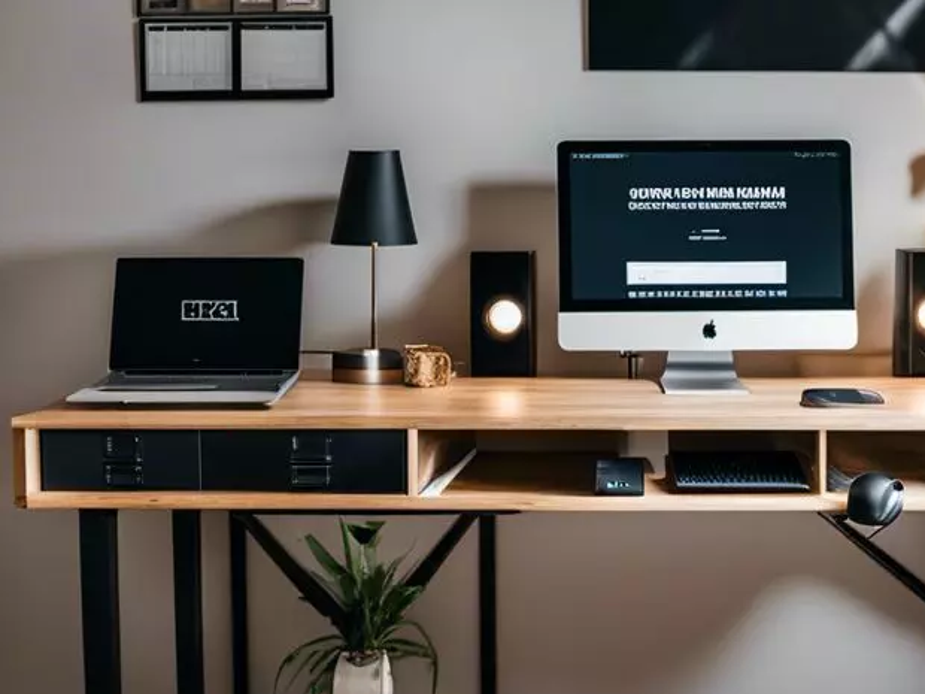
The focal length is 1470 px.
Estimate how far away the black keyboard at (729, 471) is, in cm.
248.8
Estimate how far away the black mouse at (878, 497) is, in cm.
237.3
